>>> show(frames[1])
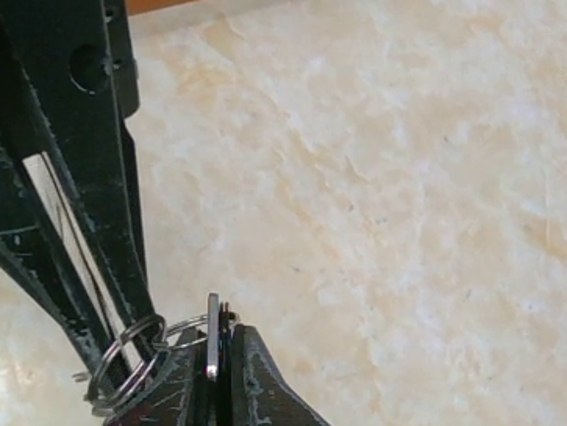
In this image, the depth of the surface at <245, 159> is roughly 20.2 inches.
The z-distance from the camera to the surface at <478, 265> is 21.7 inches.
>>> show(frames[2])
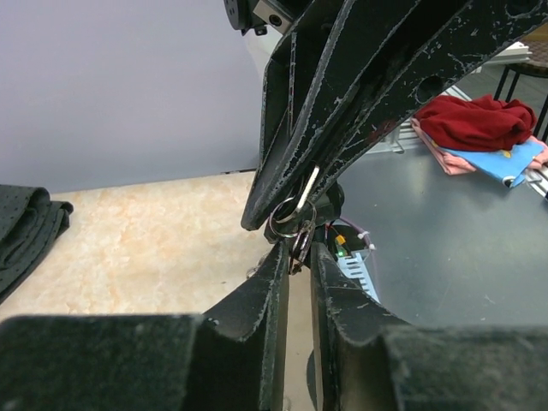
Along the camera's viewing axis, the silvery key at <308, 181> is 5.1 inches out.
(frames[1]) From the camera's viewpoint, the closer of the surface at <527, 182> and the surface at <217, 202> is the surface at <217, 202>.
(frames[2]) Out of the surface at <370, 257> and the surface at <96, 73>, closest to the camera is the surface at <370, 257>.
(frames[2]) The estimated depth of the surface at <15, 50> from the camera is 25.6 inches.
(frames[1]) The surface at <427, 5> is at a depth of 23.9 inches.
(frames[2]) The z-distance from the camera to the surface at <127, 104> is 28.6 inches.
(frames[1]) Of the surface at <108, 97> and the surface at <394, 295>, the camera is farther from the surface at <394, 295>.
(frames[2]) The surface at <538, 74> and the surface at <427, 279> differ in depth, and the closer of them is the surface at <427, 279>.
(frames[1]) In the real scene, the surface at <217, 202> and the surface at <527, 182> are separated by 10.7 inches, point to point.
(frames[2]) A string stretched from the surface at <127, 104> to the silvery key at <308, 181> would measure 27.2 inches.
